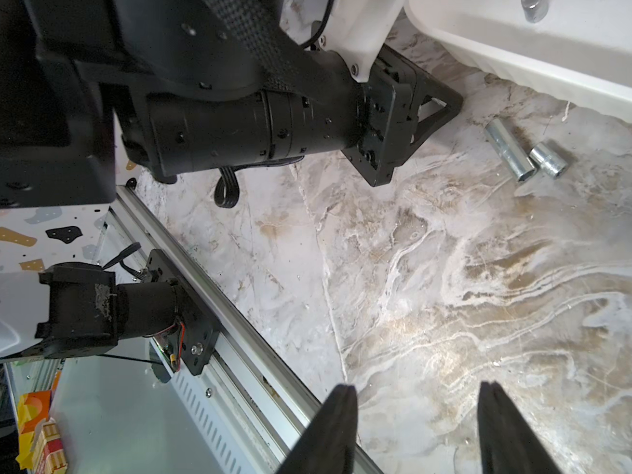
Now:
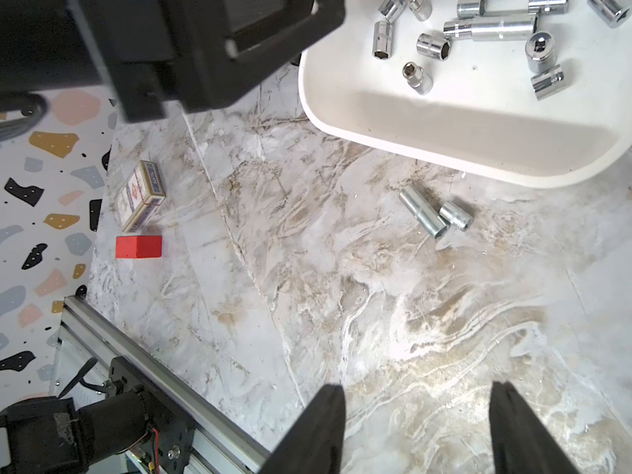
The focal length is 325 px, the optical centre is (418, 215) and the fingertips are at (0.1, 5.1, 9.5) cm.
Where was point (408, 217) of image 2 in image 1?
[489, 156]
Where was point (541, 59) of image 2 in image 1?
out of view
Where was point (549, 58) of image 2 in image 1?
out of view
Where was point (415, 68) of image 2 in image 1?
out of view
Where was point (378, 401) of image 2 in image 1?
[416, 343]
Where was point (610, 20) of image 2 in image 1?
out of view
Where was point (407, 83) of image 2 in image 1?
[520, 3]
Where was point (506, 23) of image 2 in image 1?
out of view
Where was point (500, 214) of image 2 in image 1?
[601, 167]
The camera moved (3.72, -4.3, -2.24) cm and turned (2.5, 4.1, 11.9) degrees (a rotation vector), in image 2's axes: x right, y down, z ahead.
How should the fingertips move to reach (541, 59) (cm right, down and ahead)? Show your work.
Same point in image 1: out of view, so can't triangulate
Estimated depth ≈ 22.6 cm
Right of the camera ≈ 8.6 cm
Down from the camera ≈ -10.1 cm
From the fingertips = (right, down, depth) − fingertips = (8.6, -10.1, 22.6) − (0.1, 5.1, 9.5) = (8.5, -15.2, 13.1) cm
Between the fingers? no
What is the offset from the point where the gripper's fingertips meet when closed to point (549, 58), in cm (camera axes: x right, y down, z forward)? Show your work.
Same point in image 1: out of view, so can't triangulate
Estimated depth ≈ 22.7 cm
Right of the camera ≈ 9.2 cm
Down from the camera ≈ -10.2 cm
From the fingertips = (right, down, depth) − fingertips = (9.2, -10.2, 22.7) − (0.1, 5.1, 9.5) = (9.1, -15.3, 13.2) cm
Between the fingers? no
